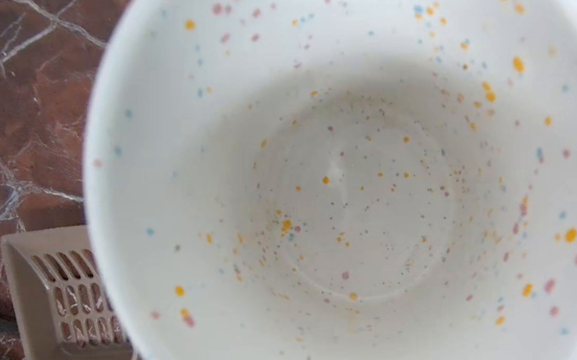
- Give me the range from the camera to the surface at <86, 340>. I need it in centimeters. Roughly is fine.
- ~29 centimeters
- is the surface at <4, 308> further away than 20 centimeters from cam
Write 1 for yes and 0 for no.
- 1
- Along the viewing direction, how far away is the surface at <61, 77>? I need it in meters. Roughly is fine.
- ~0.30 meters
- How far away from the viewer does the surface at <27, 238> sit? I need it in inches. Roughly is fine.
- ~11 inches
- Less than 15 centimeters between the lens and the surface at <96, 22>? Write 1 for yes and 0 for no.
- 0
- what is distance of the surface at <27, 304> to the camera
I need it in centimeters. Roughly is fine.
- ~29 centimeters
